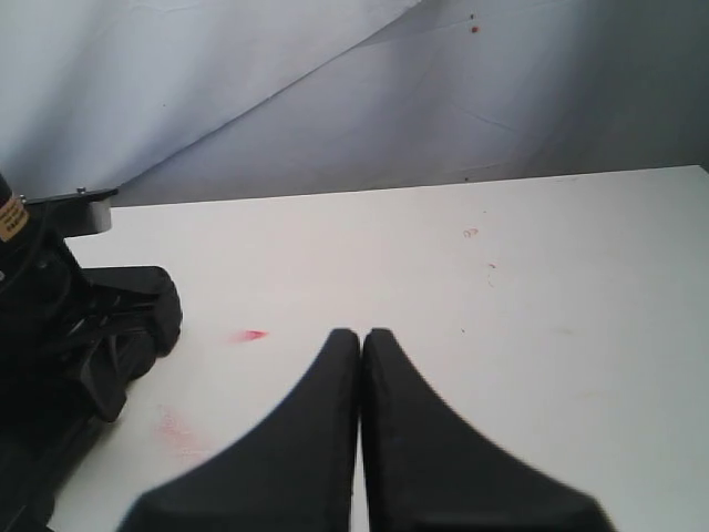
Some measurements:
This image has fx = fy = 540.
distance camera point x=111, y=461 36.4 centimetres
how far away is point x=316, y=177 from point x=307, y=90 15.9 centimetres
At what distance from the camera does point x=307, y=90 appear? 91.6 centimetres
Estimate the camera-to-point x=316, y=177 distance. 99.8 centimetres
